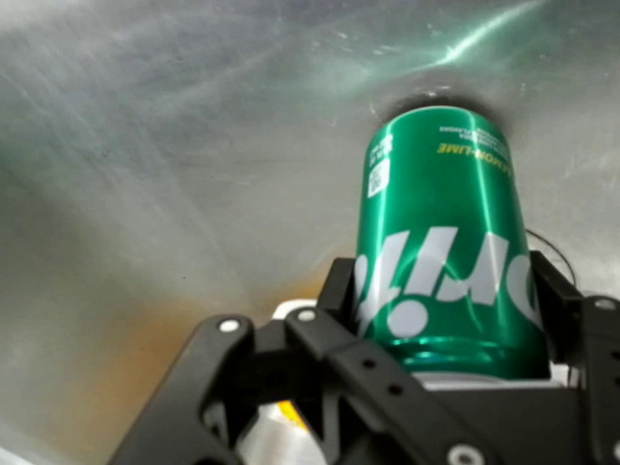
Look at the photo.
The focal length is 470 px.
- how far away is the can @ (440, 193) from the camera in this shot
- about 0.130 metres
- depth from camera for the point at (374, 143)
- about 0.171 metres
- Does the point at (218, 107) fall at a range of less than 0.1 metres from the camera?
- no
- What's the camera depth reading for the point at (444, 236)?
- about 0.120 metres
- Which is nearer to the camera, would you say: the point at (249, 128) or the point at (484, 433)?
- the point at (484, 433)
